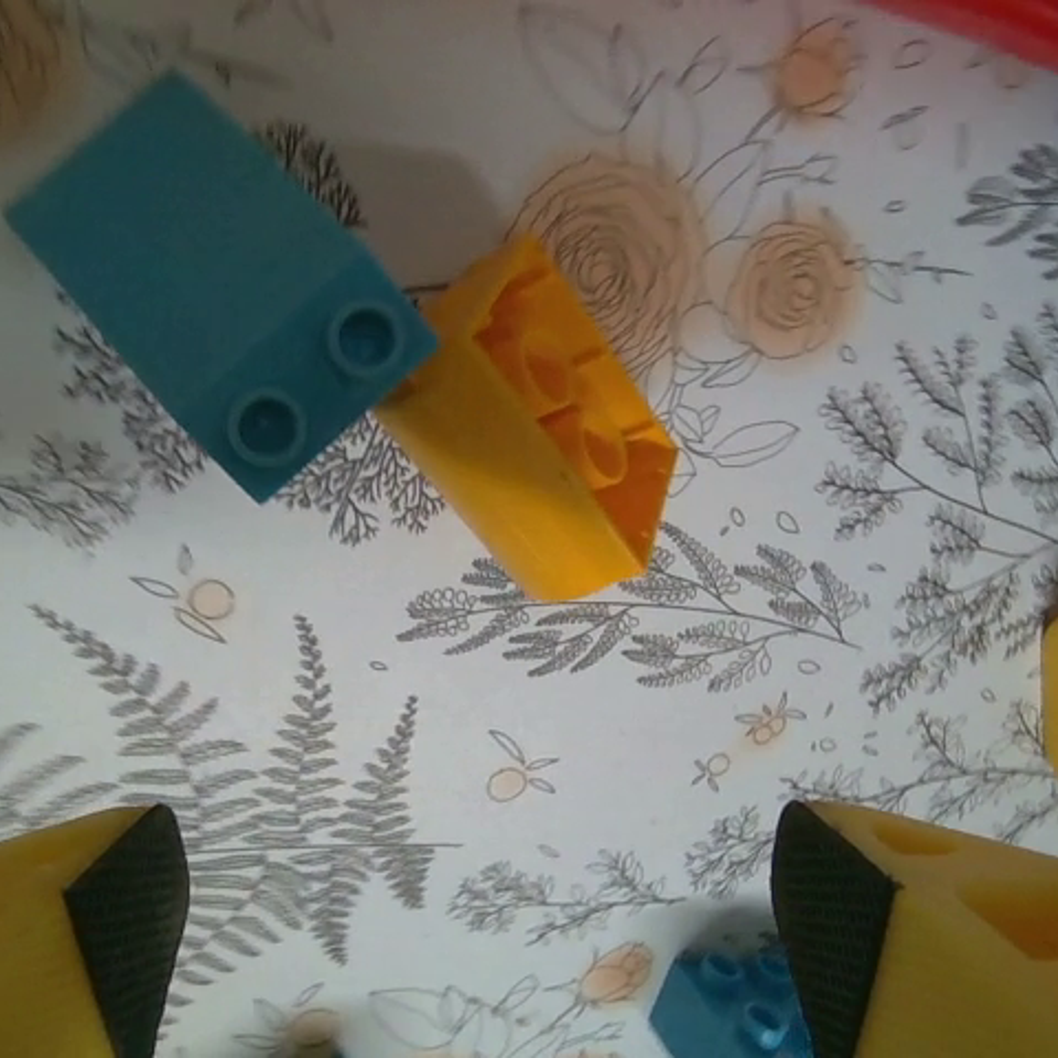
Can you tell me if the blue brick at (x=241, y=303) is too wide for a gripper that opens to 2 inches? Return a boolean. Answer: false
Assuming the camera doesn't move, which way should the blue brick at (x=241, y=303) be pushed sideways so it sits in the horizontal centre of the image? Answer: right
